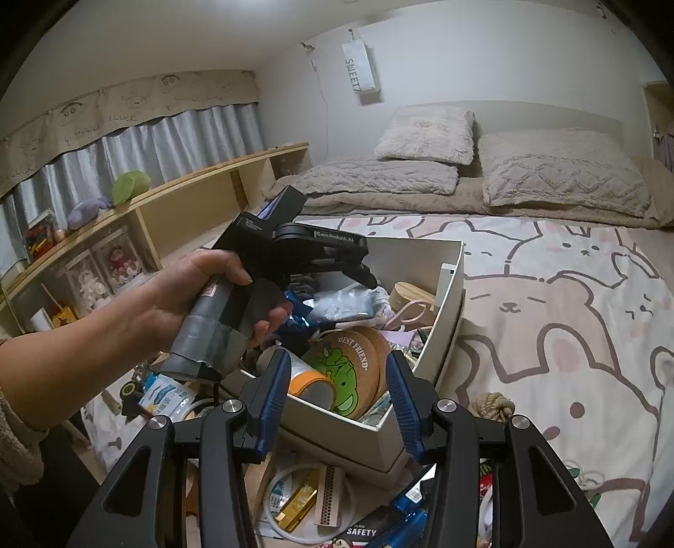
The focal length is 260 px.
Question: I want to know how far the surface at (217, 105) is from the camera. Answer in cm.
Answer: Its depth is about 106.5 centimeters.

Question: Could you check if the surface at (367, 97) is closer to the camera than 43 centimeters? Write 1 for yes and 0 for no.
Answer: 0

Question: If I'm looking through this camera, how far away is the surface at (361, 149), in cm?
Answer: About 122.2 centimeters from the camera.

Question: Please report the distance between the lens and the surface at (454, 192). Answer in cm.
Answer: The camera is 73.9 centimeters from the surface at (454, 192).

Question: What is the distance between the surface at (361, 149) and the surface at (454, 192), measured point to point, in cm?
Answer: Estimated: 68.9 centimeters.

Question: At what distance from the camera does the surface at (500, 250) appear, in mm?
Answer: Close to 481 millimeters.

